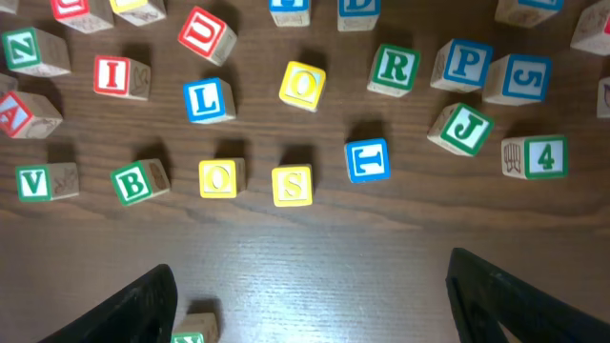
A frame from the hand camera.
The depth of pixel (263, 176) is 27.3 cm.
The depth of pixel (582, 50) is 24.3 cm.
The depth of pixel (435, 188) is 26.2 cm.
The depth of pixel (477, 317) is 8.2 cm.
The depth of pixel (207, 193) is 24.7 cm.
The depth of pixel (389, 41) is 25.5 cm.
